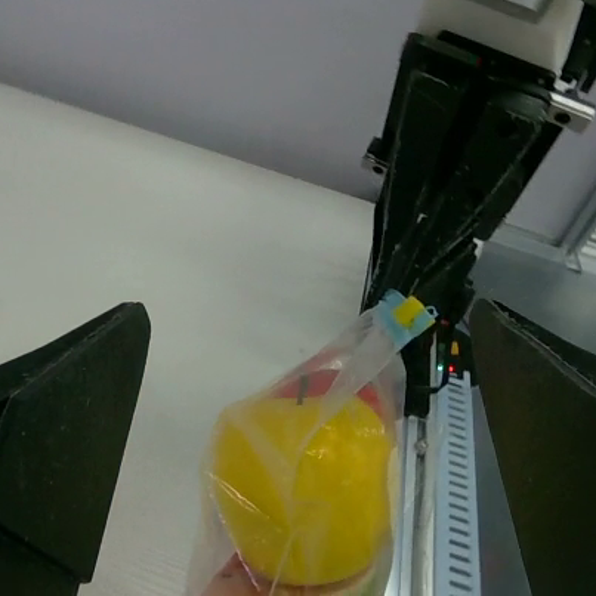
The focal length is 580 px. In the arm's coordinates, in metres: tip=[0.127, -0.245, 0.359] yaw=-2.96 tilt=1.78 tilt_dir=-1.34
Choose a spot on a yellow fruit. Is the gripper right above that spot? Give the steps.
Yellow fruit: pixel (298, 471)
Spot straight below the gripper: (246, 511)
Offset right in the picture ~ 0.015 m
Offset up in the picture ~ 0.007 m
Picture right, in the arm's axes = (cos(yaw), sin(yaw)) = (cos(-2.96), sin(-2.96)) = (-0.984, -0.181)
Picture up, in the arm's axes = (-sin(yaw), cos(yaw)) = (0.181, -0.984)
Move = offset right * picture right + offset up * picture up = 0.015 * (-0.984, -0.181) + 0.007 * (0.181, -0.984) = (-0.013, -0.010) m
Goal = tip + move = (0.127, -0.245) + (-0.013, -0.010) = (0.114, -0.255) m
Distance to move = sqrt((-0.013)**2 + (-0.010)**2) = 0.016 m
Lined up (within 0.02 m)? 0.016 < 0.02, so yes
